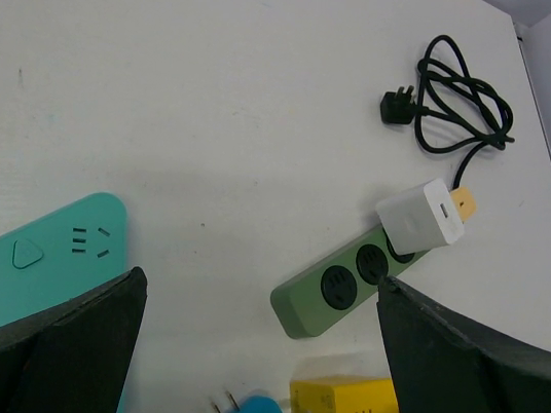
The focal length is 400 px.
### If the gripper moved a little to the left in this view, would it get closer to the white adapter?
no

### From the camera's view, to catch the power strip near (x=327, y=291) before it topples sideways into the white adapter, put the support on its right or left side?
right

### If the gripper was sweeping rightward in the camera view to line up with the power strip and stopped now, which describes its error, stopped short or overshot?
stopped short

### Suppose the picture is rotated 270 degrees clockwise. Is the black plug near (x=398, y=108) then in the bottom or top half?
top

